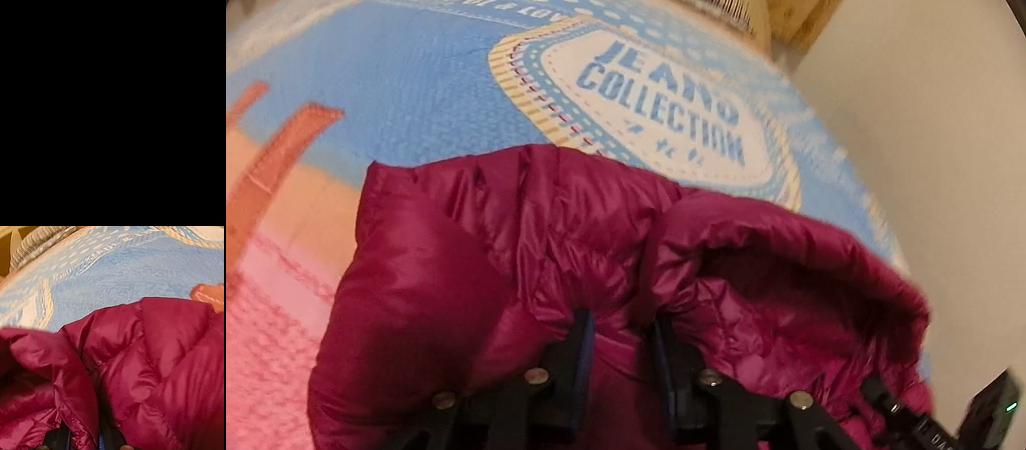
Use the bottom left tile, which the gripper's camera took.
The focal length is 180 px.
Of the jacket located at <210, 389> and the striped pillow located at <42, 241>, the one sitting further away is the striped pillow.
Of the spot at <173, 290> and the spot at <66, 248>, the one sitting further away is the spot at <66, 248>.
Of the spot at <135, 259> and the spot at <95, 447>, the one sitting further away is the spot at <135, 259>.
Of the spot at <82, 378> and the spot at <102, 449>, the one sitting further away is the spot at <82, 378>.
Along the camera's viewing axis, the spot at <218, 321> is 8.7cm out.
The 3D distance between the jacket located at <210, 389> and the striped pillow located at <42, 241> comes to 132.4cm.
